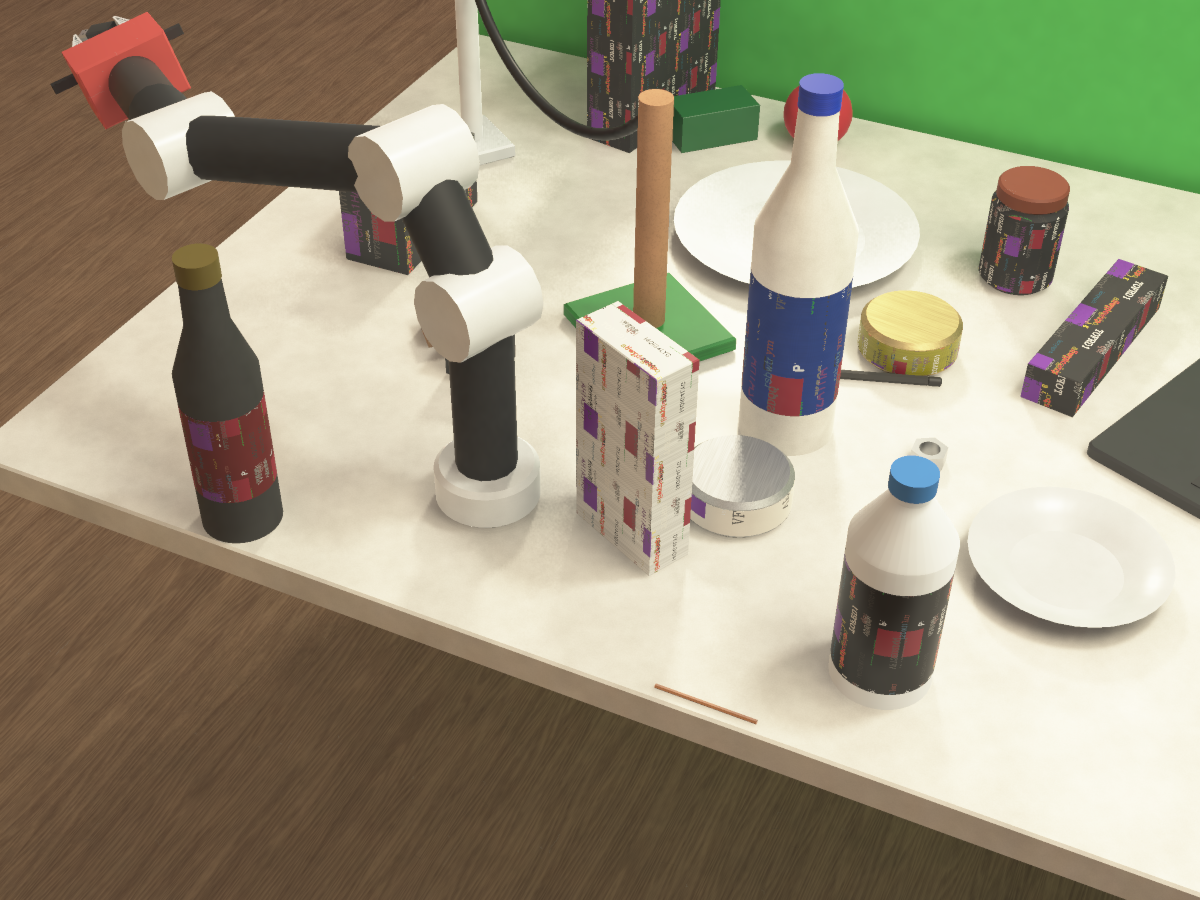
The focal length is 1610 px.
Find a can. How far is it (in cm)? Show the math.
Location: (910, 333)
Edges: (859, 327), (960, 338)
Apparent span = sqrt((960 - 859)^2 + (338 - 327)^2) = 102 px
True span ≈ 8.3 cm
Distance = focal length * true span / apparent span = 1610 * 8.3 / 102 = 131.0 cm
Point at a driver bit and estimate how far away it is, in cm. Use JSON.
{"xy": [706, 703], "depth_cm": 106.2}
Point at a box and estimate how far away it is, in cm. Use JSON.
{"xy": [635, 435], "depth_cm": 109.2}
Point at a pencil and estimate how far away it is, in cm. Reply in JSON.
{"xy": [891, 378], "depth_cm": 132.9}
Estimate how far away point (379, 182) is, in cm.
107.0
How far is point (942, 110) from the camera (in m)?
1.650
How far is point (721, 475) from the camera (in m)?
1.190
